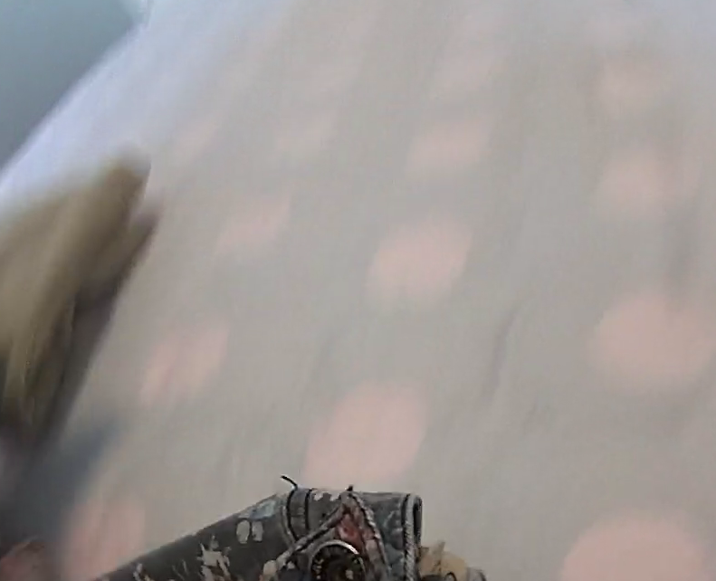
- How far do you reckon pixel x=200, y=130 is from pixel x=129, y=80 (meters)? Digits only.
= 0.446
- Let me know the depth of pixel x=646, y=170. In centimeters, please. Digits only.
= 44.9
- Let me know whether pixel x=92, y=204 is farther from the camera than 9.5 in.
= yep
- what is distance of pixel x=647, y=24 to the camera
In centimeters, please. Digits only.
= 60.9
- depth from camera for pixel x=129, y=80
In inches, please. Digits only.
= 44.6
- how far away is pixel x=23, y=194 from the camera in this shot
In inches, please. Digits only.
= 37.4
